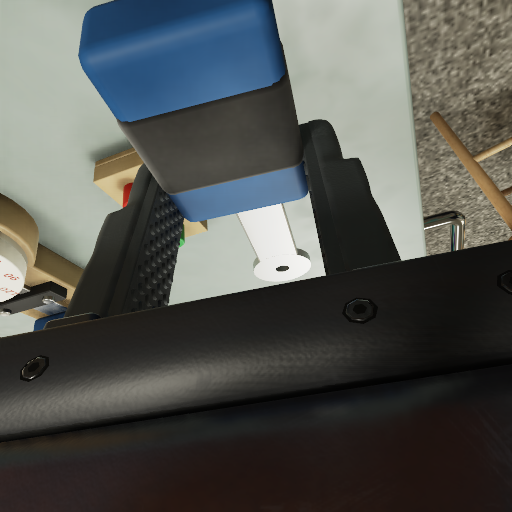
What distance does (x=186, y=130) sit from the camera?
114 millimetres

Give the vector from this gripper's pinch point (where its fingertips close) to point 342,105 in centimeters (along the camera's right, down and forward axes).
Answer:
(4.8, -4.2, 6.3)

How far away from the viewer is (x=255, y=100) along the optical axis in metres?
0.108

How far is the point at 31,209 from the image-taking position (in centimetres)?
26.2

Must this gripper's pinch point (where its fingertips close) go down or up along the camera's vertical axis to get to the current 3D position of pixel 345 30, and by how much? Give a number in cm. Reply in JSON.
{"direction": "up", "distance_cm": 6.1}

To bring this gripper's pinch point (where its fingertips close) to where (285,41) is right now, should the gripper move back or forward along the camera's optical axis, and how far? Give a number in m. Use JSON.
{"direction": "forward", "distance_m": 0.030}

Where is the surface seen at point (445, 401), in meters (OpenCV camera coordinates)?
(0.021, 0.016, 0.049)

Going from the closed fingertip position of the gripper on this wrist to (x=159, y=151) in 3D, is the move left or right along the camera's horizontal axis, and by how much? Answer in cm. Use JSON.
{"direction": "left", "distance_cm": 2.0}

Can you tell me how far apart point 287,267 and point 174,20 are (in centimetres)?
15.6

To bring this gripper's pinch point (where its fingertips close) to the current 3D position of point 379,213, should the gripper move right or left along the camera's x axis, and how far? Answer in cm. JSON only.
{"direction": "right", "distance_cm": 3.3}

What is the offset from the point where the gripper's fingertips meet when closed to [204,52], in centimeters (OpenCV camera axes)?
(-0.5, -1.3, -5.7)

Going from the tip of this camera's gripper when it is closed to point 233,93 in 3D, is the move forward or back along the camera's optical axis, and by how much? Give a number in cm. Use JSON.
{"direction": "back", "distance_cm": 4.7}

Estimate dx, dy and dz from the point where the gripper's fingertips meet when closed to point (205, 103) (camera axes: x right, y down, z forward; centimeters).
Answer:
(-0.6, -0.6, -4.5)

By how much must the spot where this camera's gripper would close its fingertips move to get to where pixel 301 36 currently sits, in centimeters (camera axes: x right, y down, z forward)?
(2.4, -5.9, 2.9)

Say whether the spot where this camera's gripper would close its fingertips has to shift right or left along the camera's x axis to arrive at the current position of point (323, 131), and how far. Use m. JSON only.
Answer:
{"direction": "right", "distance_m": 0.026}

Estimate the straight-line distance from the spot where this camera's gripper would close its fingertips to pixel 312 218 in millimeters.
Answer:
154

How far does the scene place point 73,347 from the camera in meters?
0.071

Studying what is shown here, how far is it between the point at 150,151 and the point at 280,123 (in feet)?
0.116

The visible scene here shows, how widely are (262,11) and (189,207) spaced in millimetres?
67

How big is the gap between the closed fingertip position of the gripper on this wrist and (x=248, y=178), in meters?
0.021
